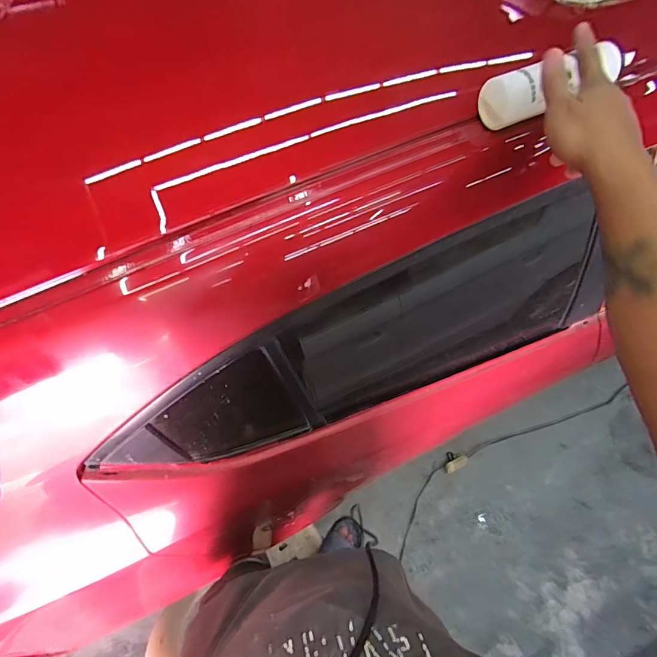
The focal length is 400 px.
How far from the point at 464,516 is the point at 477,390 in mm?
949

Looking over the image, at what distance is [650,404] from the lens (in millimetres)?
320

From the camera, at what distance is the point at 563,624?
64.25 inches

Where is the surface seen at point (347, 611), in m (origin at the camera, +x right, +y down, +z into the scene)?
(0.017, 0.247, 0.346)

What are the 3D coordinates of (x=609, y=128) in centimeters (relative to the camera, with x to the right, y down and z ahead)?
(26.2, -18.6, 36.9)

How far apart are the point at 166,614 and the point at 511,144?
116.2cm

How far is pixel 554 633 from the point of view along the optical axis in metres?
1.62

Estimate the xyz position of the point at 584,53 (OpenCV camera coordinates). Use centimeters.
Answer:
(27.2, -29.3, 42.2)

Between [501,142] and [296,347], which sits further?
[296,347]

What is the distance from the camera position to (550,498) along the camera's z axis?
1.78 metres

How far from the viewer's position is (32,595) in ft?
4.83

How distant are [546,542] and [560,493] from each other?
22.0cm

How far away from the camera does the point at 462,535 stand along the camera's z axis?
171.6cm

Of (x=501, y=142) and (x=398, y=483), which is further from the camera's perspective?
(x=398, y=483)

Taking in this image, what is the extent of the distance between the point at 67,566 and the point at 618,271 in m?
2.00

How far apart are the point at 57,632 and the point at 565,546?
2.00 m

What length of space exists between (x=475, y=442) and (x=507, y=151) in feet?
4.97

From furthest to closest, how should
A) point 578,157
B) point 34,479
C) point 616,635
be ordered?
point 616,635 > point 34,479 > point 578,157

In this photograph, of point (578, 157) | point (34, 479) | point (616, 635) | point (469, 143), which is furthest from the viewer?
point (616, 635)

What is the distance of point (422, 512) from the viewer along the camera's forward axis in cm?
173.2

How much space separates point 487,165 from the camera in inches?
23.48

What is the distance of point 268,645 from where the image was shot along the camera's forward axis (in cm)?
32.7

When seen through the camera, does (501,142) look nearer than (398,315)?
Yes
